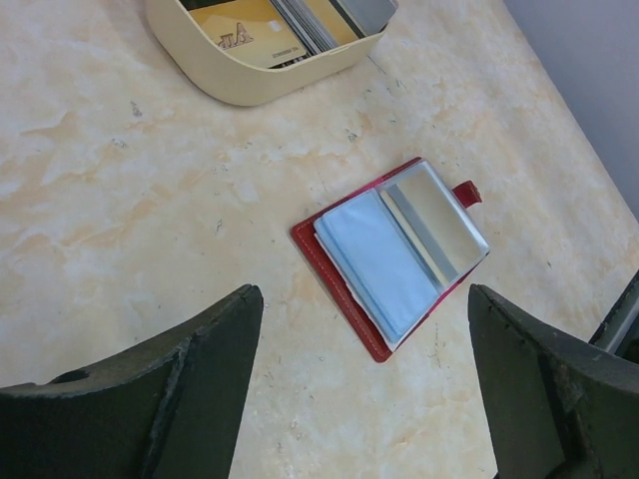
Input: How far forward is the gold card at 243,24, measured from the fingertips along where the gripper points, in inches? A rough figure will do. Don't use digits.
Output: Nine inches.
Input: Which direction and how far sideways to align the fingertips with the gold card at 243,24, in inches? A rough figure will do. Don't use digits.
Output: Left by three inches.
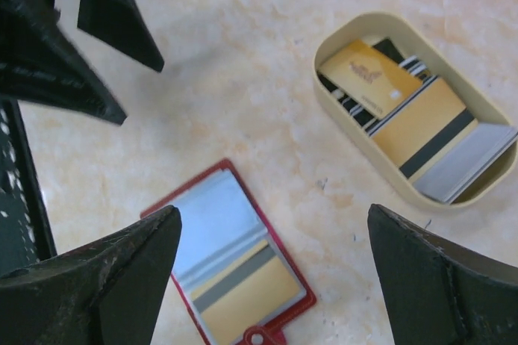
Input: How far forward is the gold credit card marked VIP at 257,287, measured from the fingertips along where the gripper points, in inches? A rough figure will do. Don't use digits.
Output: One inch.
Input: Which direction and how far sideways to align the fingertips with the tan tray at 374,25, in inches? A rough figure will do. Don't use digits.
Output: Right by four inches.
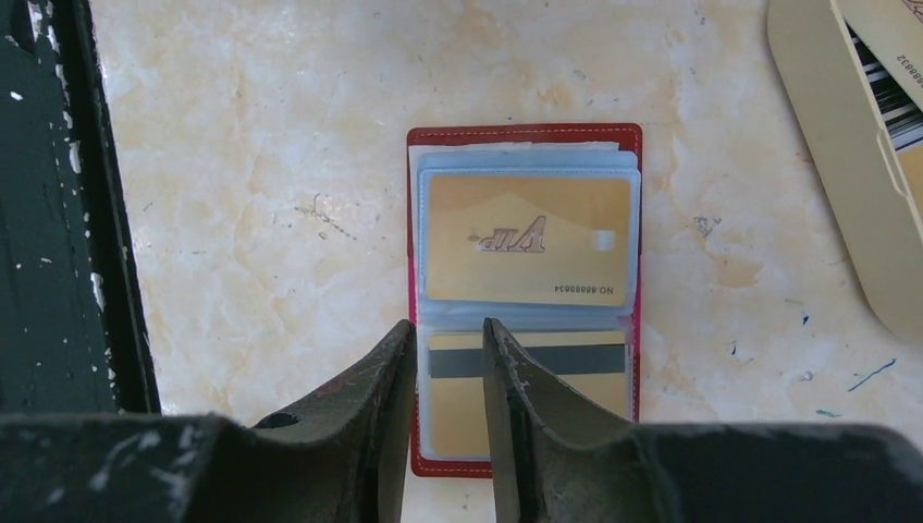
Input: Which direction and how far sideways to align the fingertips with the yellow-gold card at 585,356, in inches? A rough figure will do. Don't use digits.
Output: Right by two inches.
